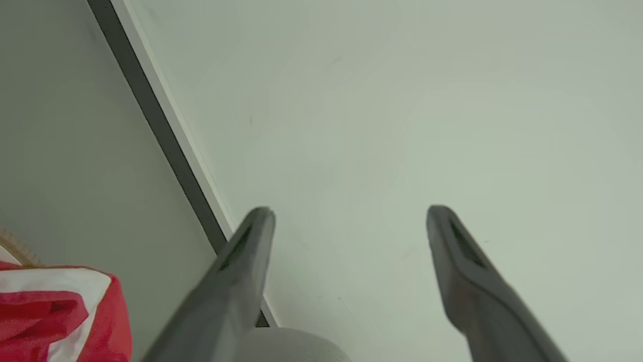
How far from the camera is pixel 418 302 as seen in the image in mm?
886

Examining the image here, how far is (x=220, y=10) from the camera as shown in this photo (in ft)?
1.99

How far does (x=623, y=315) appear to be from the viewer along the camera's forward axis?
2.613 feet

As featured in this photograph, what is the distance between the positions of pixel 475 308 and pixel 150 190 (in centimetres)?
73.6

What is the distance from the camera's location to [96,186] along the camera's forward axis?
2.008 feet

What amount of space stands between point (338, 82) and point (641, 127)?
496 millimetres

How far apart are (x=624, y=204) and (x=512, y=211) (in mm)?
195

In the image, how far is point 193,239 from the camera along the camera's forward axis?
833 millimetres

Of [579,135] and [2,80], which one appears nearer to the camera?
[2,80]

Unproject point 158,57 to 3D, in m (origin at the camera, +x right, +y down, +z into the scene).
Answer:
(-0.277, -0.212, 0.667)

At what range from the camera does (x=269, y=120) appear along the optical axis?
0.69 metres

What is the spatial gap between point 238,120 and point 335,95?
0.19m

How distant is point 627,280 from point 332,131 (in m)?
0.69

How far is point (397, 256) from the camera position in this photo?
0.82 metres

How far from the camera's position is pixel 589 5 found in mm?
508

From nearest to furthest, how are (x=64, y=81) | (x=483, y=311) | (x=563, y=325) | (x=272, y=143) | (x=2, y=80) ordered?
1. (x=483, y=311)
2. (x=2, y=80)
3. (x=64, y=81)
4. (x=272, y=143)
5. (x=563, y=325)

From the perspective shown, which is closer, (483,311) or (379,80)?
(483,311)

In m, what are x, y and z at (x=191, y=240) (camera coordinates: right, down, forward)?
(-0.275, 0.127, 0.822)

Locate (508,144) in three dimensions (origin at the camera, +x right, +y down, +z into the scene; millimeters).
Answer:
(322, -62, 639)

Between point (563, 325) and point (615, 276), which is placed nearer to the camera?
point (615, 276)

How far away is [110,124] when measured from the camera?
654 mm

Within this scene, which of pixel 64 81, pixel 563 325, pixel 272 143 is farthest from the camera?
pixel 563 325

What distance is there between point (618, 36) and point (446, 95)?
0.25 metres
